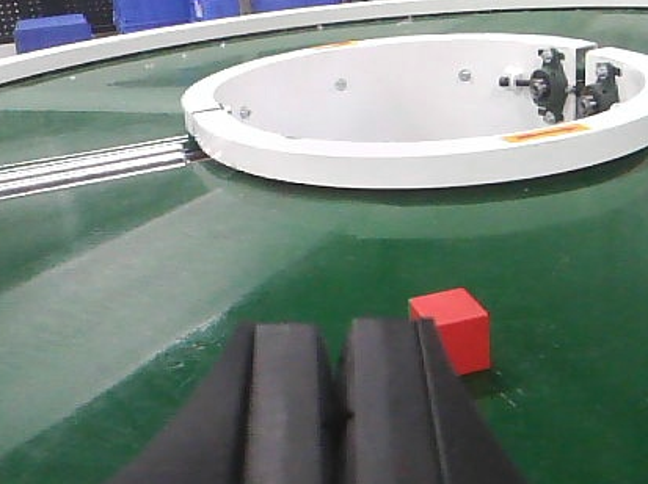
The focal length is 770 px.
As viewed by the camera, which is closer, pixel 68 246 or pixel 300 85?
pixel 68 246

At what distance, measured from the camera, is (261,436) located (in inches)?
3.75

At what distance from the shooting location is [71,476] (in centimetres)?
39.2

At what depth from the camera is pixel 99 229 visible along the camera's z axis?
2.267ft

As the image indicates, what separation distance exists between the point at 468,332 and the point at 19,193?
56.1 cm

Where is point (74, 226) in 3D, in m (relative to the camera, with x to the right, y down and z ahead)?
(-0.225, -0.015, 0.705)

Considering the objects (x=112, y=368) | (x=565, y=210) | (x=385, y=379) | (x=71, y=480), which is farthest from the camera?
(x=565, y=210)

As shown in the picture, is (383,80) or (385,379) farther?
(383,80)

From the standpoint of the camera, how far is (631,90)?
0.921m

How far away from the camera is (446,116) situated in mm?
1253

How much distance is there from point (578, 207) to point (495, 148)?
0.090 meters

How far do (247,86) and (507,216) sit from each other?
23.62 inches

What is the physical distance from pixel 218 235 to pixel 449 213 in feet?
0.639

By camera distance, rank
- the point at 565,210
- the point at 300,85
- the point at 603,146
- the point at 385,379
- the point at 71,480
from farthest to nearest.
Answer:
1. the point at 300,85
2. the point at 603,146
3. the point at 565,210
4. the point at 71,480
5. the point at 385,379

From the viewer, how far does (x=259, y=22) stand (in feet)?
5.629

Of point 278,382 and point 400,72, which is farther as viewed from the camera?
point 400,72

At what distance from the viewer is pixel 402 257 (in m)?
0.583

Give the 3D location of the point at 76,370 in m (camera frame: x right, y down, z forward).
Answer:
(-0.149, 0.077, 0.479)

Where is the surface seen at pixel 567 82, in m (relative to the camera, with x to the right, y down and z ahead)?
(0.338, -0.223, 1.062)

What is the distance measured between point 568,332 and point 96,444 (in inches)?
10.69

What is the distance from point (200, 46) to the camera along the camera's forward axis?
1641 mm

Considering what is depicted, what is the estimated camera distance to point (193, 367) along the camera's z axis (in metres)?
0.471

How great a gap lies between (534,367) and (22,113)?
0.961 m
